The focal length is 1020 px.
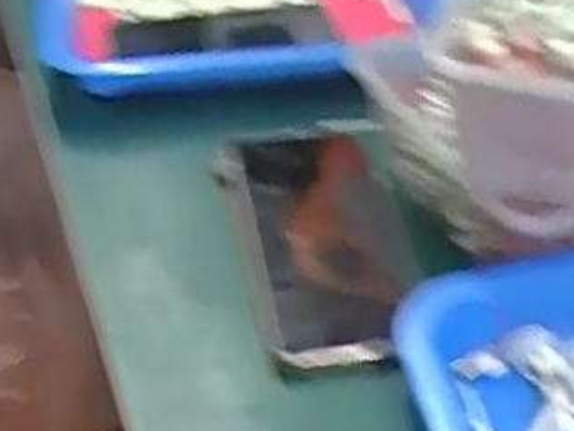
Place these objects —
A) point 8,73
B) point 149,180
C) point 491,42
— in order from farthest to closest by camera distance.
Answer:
point 8,73 → point 149,180 → point 491,42

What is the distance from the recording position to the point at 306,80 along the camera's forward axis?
608 mm

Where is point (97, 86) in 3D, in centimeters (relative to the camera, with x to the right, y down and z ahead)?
(-11.2, -7.6, 60.8)

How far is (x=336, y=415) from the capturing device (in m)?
0.42

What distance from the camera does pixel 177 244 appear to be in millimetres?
528

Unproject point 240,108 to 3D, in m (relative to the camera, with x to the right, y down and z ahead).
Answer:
(-0.027, -0.063, 0.605)

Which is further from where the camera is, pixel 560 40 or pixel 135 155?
pixel 135 155

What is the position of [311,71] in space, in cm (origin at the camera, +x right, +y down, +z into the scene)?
(1.5, -8.4, 60.4)

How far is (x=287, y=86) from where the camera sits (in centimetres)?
61.1

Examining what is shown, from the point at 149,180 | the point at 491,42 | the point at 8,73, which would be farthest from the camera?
the point at 8,73

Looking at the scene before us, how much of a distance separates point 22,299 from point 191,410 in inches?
19.21

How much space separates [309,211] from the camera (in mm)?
536

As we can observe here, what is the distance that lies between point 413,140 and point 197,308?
134mm

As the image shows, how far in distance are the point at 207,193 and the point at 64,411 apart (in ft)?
1.73

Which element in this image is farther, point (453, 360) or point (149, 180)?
point (149, 180)

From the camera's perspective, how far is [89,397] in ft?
3.31

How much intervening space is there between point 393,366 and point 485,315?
48 mm

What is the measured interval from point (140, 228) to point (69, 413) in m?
0.53

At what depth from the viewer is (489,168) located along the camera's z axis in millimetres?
453

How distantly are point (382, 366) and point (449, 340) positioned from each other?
31mm

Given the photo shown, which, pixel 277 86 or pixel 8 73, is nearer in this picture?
pixel 277 86

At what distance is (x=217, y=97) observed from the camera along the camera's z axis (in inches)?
24.16

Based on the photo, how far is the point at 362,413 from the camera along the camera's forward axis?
0.42 m
